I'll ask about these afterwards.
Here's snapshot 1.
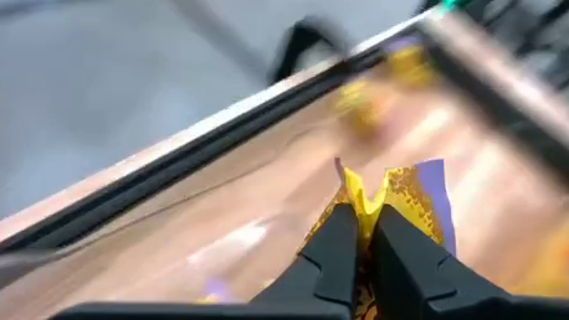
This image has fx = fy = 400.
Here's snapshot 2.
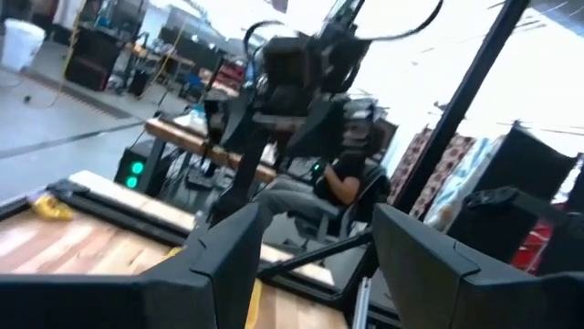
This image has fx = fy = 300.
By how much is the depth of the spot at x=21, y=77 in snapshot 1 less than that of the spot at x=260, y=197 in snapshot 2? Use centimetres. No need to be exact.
87 centimetres
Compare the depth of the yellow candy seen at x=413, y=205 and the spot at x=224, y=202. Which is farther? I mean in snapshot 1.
The spot at x=224, y=202
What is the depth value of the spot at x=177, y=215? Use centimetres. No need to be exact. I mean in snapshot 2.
81 centimetres
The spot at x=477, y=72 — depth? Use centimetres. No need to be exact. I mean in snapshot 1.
59 centimetres
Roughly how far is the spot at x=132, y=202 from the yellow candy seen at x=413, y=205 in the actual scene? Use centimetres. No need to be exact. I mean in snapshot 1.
28 centimetres
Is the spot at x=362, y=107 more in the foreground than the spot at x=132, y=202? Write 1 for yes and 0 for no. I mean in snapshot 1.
0
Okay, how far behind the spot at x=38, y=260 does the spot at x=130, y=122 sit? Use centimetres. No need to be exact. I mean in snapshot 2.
381 centimetres
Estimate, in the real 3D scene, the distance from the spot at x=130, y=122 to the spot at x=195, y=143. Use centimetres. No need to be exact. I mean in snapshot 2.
326 centimetres
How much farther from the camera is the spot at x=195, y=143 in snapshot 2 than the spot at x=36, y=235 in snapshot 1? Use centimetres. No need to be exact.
137 centimetres
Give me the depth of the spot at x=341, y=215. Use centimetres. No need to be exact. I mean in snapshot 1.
10 centimetres
